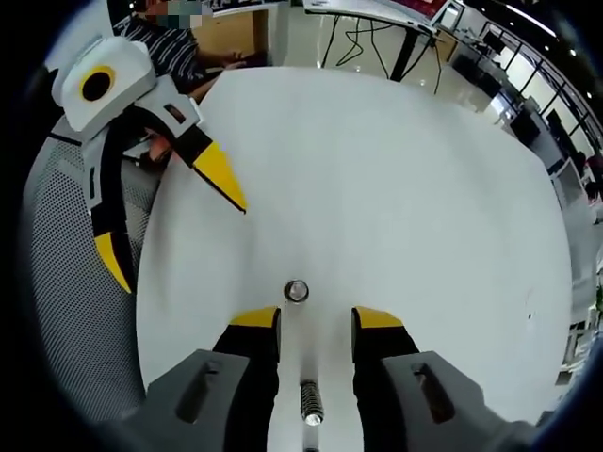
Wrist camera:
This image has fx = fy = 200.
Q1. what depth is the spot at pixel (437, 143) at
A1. 0.252m.

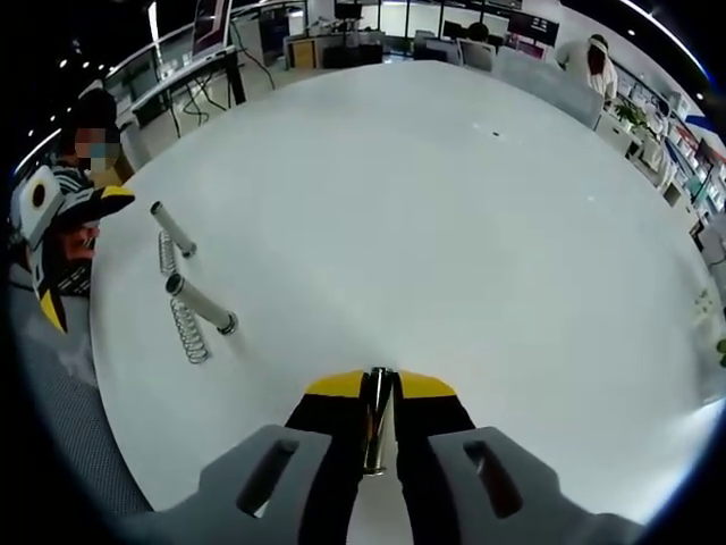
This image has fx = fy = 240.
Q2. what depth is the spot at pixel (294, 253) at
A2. 0.168m.

